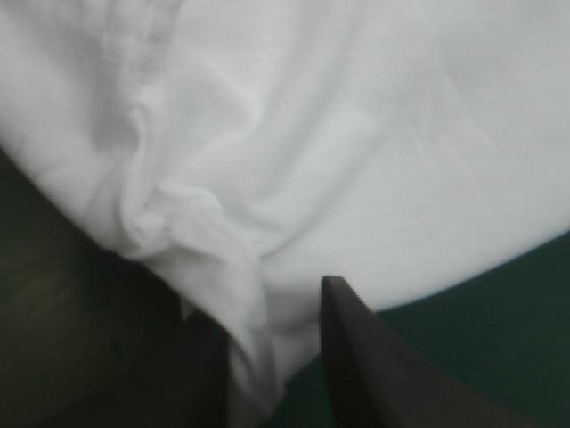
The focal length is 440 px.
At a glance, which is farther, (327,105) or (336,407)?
(327,105)

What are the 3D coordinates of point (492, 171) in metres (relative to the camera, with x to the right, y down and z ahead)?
(0.077, -0.007, 0.161)

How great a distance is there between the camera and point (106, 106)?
0.127 metres

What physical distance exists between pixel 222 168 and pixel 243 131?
1.4cm

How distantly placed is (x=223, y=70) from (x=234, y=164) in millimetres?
30

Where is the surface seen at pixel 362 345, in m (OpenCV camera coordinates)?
(0.015, 0.029, 0.082)

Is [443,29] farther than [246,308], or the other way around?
[443,29]

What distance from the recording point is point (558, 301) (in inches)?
5.97

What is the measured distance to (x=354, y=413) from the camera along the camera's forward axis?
0.083 meters

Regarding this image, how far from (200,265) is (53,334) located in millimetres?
52

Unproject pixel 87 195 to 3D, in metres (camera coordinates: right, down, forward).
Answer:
(-0.053, 0.001, 0.122)

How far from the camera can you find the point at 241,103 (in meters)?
0.138

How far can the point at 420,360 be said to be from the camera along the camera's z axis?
78mm

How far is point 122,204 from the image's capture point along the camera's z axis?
0.118 metres

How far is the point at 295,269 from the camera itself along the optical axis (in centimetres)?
14.0

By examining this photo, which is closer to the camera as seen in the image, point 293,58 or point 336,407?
point 336,407

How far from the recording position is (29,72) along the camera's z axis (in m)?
0.125

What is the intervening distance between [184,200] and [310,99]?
5.2cm

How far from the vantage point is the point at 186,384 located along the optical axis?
6.9 centimetres

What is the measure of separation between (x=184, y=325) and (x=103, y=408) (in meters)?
0.028
